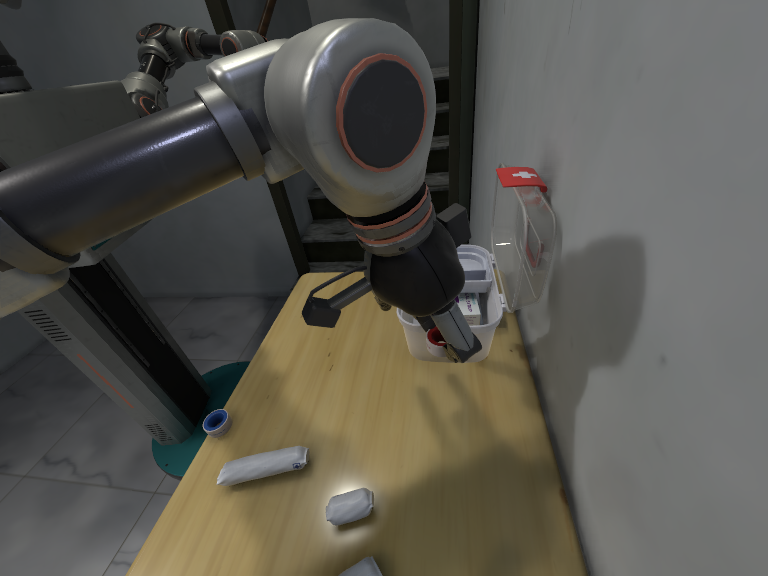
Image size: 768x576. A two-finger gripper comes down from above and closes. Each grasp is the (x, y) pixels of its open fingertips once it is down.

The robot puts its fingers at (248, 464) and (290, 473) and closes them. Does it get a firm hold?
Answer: No

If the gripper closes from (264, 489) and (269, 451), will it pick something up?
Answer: Yes

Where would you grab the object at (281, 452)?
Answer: [[261, 442], [272, 500]]

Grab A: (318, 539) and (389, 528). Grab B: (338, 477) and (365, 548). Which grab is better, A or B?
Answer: B

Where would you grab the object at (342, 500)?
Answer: [[349, 487], [355, 536]]

